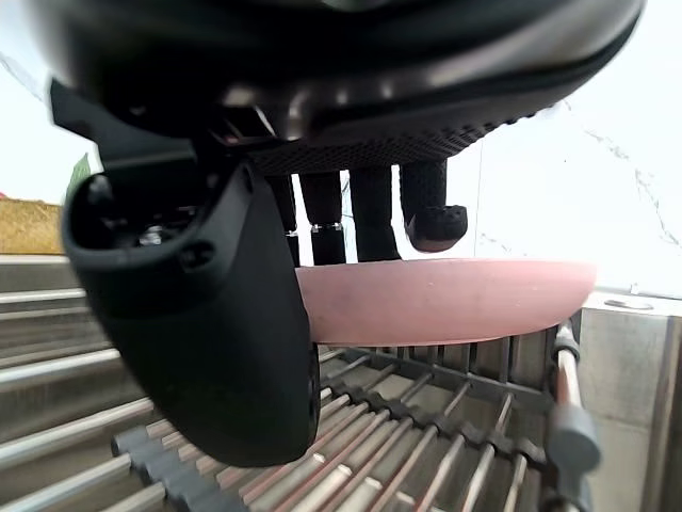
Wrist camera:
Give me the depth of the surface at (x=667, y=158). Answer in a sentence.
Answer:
Seen from the camera, the surface at (x=667, y=158) lies at a depth of 12.1 in.
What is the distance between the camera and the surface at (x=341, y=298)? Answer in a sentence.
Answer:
The depth of the surface at (x=341, y=298) is 3.7 in.
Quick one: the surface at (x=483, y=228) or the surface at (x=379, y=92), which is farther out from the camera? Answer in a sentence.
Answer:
Of the surface at (x=379, y=92) and the surface at (x=483, y=228), the one with the larger depth is the surface at (x=483, y=228).
